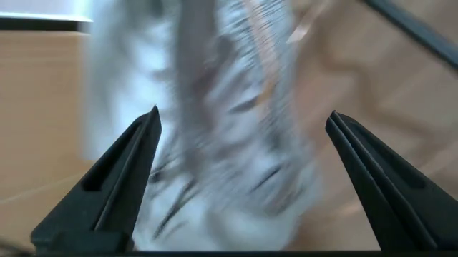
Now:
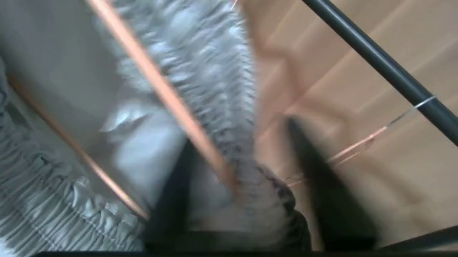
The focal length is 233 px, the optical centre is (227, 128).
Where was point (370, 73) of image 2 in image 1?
[454, 86]
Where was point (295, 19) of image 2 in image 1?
[368, 35]
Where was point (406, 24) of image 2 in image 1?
out of view
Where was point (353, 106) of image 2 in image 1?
[432, 121]
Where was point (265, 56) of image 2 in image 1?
[335, 70]
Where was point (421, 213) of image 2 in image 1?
out of view
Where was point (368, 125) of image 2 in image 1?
[452, 141]
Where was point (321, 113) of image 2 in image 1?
[394, 127]
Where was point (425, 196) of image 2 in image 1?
out of view
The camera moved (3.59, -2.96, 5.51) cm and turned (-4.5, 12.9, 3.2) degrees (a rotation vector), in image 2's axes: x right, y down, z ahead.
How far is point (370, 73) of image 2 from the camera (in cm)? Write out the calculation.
In image 1: (454, 86)
Lens distortion: too large to triangulate
Estimated depth ≈ 47.1 cm
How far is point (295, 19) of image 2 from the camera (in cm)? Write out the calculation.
In image 1: (368, 35)
Lens distortion: small
Without the rotation = (368, 35) rotated by (4.5, -12.9, -3.2) degrees = (302, 18)
Shift in x = 302 - 295 = 7 px, too small to triangulate
Estimated depth ≈ 50.2 cm
